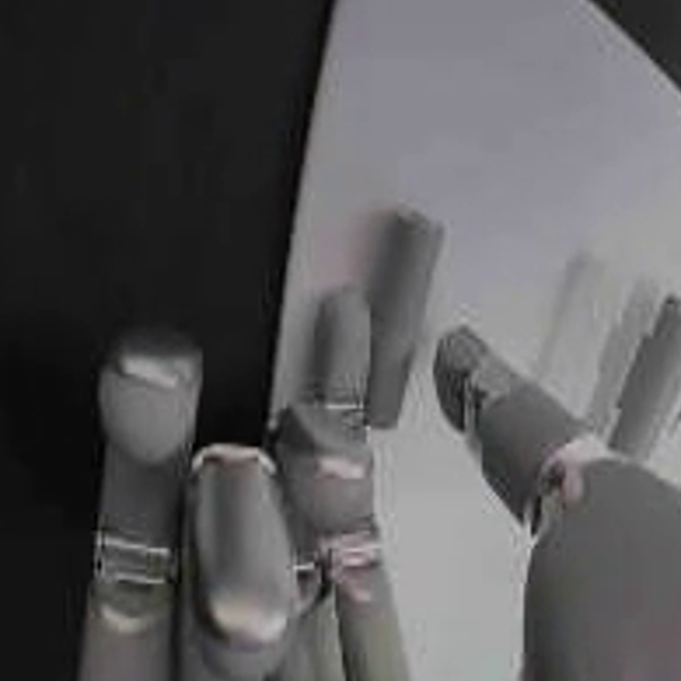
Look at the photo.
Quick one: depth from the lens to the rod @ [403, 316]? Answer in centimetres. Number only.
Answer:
12
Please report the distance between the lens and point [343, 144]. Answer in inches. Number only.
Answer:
5
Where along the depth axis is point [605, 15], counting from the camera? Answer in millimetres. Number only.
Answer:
136
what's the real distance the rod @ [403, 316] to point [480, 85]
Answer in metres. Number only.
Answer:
0.06
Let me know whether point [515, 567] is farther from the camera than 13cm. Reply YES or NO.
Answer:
YES.
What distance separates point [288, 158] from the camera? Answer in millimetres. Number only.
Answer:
124
